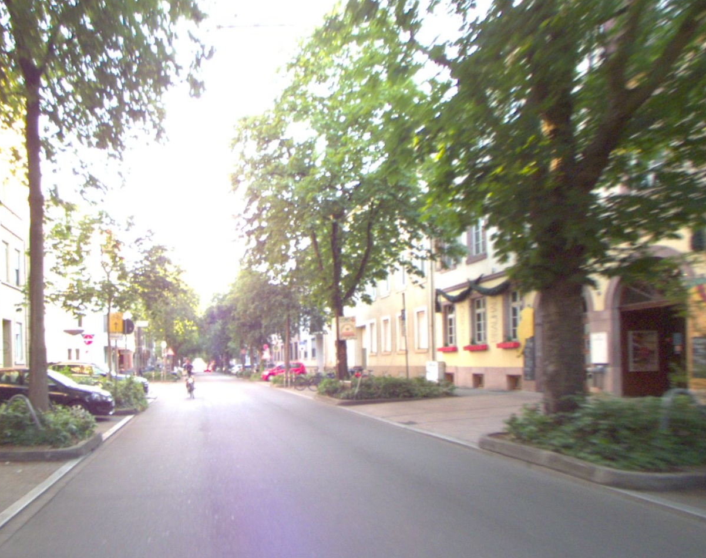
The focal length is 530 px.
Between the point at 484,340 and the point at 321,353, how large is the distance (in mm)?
28828

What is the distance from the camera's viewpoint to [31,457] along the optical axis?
7339 mm

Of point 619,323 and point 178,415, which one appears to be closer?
point 178,415

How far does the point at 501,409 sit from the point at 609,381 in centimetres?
314

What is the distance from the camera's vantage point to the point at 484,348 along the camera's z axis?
884 inches

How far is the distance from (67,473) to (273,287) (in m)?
23.3

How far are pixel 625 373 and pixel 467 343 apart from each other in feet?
26.0

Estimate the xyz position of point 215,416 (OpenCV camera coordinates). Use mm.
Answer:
(-4132, 4080, 15224)

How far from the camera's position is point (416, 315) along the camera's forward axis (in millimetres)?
29186

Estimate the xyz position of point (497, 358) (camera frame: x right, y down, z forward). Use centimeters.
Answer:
(512, 313, 2192)

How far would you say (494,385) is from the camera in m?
22.0

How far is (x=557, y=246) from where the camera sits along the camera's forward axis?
866 cm

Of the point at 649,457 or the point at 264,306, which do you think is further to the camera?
the point at 264,306

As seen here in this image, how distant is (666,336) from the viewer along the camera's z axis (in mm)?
17240

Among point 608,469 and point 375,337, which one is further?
point 375,337

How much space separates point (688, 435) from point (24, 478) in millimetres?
8643

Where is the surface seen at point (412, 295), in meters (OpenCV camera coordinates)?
(2.70, 0.99, 29.88)

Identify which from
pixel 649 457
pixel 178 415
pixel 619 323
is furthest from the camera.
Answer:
pixel 619 323

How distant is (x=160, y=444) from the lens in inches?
391

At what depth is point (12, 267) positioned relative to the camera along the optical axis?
22037 millimetres

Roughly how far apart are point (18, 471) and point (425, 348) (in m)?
23.0

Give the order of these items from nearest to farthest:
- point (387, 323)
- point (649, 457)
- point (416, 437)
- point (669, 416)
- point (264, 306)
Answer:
point (649, 457) < point (669, 416) < point (416, 437) < point (264, 306) < point (387, 323)

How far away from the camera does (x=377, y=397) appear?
60.7 ft
